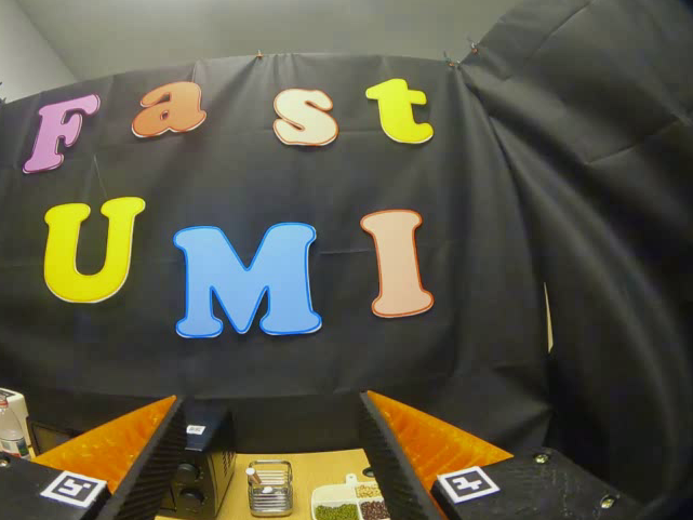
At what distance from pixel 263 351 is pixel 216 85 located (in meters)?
0.884

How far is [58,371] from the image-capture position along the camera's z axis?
0.639m

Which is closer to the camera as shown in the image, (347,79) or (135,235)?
(135,235)

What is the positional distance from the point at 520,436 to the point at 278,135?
1.131 metres

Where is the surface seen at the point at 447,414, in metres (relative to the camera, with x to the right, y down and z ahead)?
(0.271, 0.428, 0.767)

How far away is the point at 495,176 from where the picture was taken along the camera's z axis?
2.977ft

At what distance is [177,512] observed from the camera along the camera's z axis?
1.161 ft

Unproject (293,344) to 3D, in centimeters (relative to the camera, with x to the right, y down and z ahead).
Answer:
(-11.5, 21.8, 76.4)

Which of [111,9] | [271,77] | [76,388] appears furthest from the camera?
[111,9]

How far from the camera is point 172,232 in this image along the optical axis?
76.5cm

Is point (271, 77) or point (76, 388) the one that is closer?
point (76, 388)

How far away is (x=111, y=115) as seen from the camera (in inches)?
31.96

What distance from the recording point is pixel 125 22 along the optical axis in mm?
1332

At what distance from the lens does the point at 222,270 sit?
765 mm

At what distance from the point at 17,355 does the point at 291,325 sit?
797 millimetres

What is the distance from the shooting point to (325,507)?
17.61 inches

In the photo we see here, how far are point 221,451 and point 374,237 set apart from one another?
62.5 centimetres

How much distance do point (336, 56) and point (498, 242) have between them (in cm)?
84.6

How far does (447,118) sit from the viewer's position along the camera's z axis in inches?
38.45

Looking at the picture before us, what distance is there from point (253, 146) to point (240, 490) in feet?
3.024

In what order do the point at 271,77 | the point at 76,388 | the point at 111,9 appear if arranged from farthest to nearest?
1. the point at 111,9
2. the point at 271,77
3. the point at 76,388

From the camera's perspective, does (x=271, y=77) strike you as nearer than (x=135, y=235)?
No

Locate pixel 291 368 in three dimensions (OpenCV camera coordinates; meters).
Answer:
(-0.117, 0.281, 0.752)
